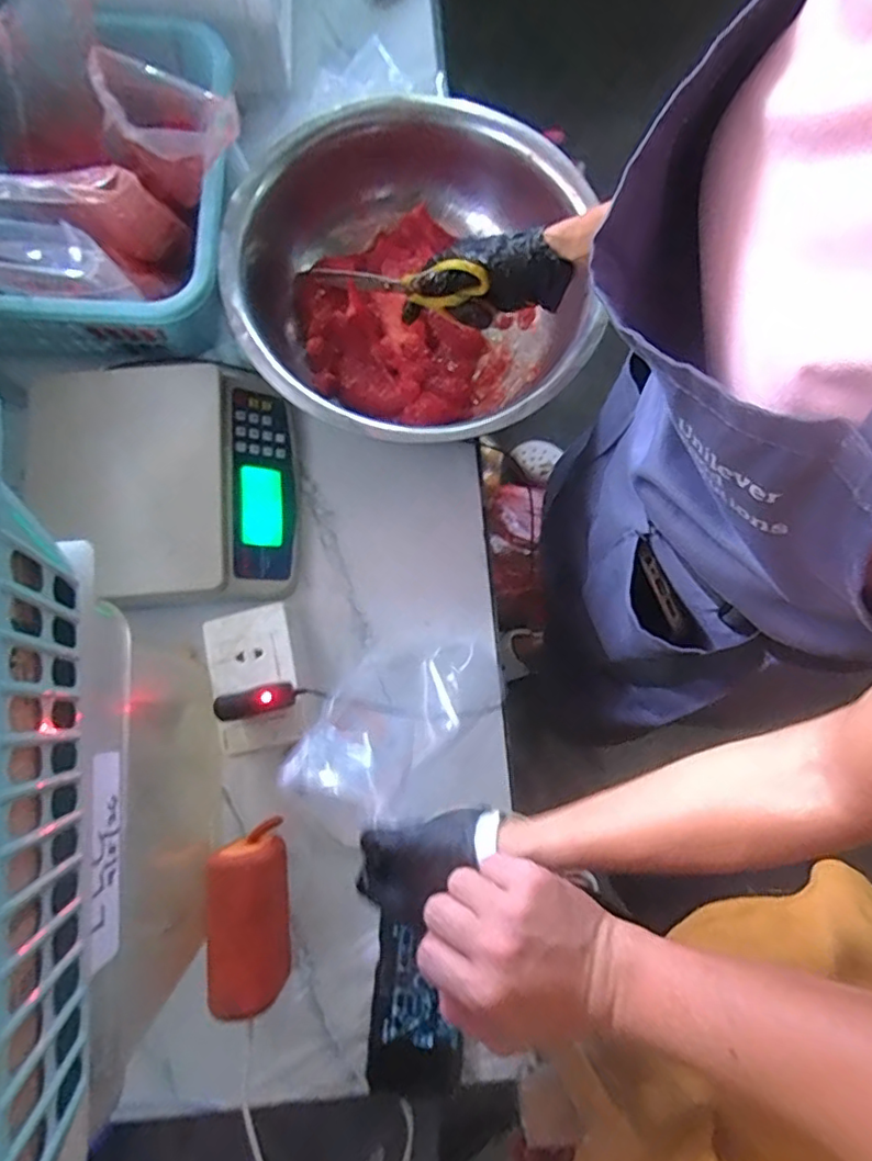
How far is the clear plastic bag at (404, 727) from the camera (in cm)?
51.4
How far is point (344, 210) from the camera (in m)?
0.56
